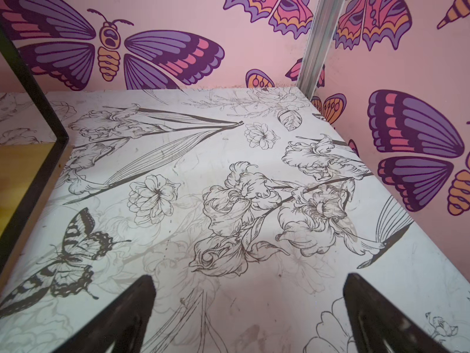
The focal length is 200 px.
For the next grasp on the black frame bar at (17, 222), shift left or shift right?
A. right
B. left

B.

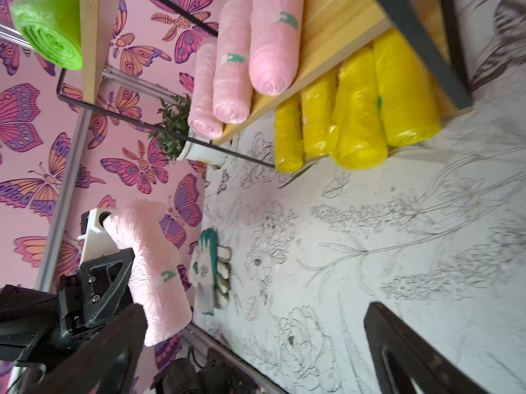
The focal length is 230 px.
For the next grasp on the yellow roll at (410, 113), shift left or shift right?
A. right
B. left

A.

